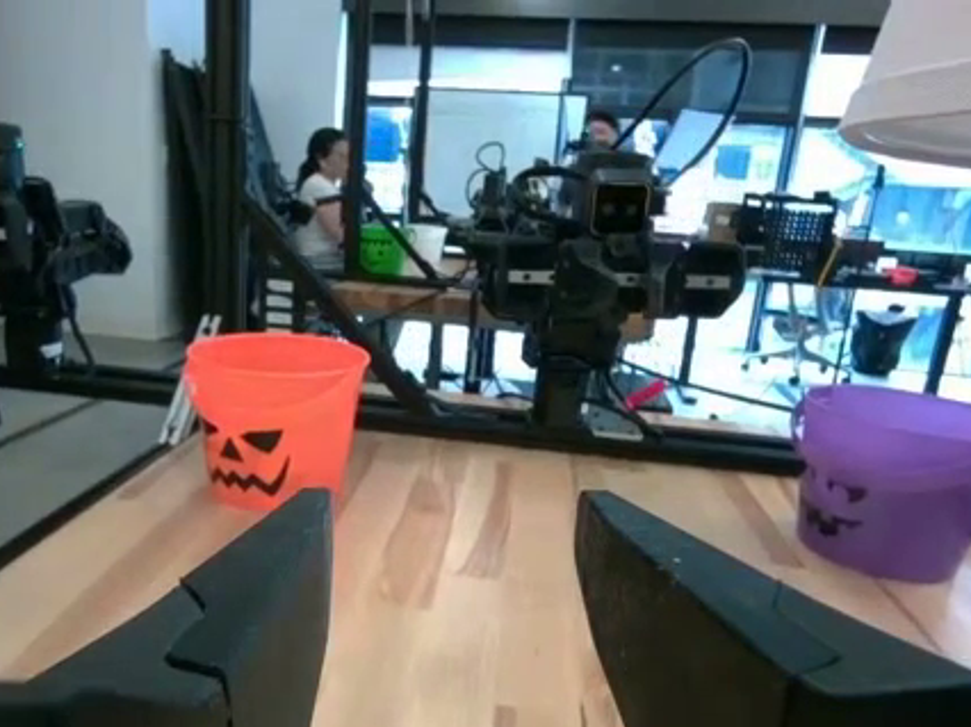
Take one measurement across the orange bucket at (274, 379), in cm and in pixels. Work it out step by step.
Real span ≈ 11.8 cm
Opposite edges: (201, 421), (354, 421)
Apparent span = 354 − 201 = 153 px
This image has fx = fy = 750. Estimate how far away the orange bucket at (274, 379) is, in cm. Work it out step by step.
Distance from the camera = focal length × real span ÷ apparent span = 750 × 11.8 ÷ 153 = 57.8 cm
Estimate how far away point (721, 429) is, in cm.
82.5
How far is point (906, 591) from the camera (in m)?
0.510
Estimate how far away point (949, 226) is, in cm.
410.2
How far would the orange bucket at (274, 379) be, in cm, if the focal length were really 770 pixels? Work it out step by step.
Distance from the camera = focal length × real span ÷ apparent span = 770 × 11.8 ÷ 153 = 59.4 cm
